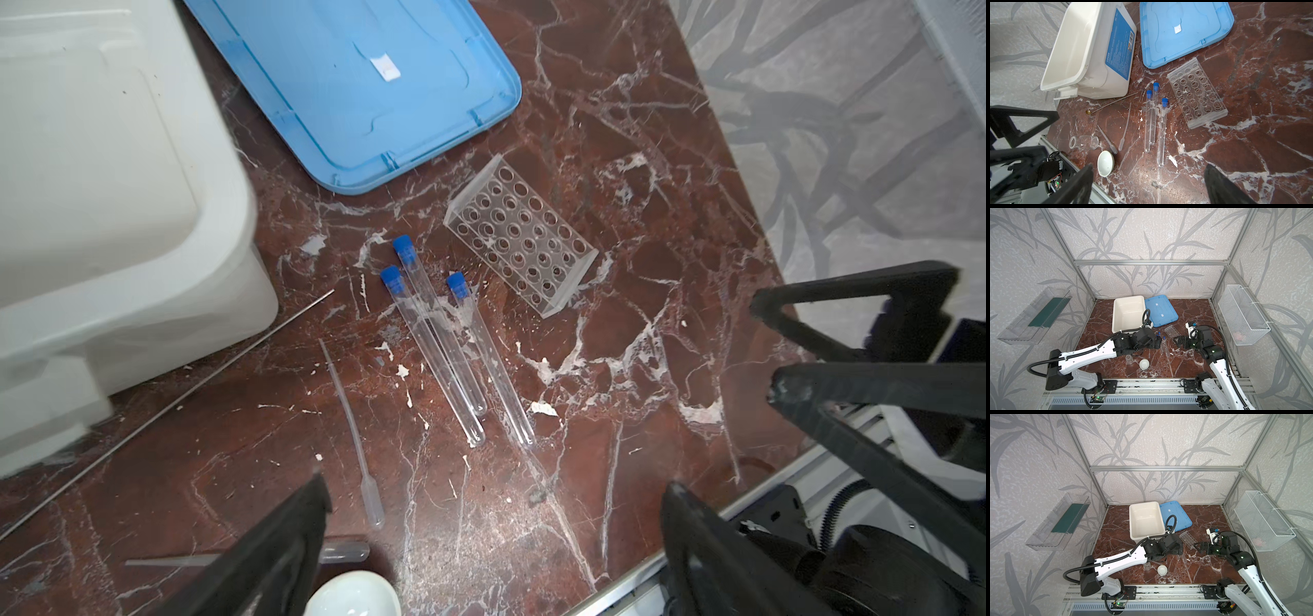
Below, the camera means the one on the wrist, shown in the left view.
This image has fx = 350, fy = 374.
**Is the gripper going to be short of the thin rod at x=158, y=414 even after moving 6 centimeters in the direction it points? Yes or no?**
Yes

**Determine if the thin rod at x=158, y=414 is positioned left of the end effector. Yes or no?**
Yes

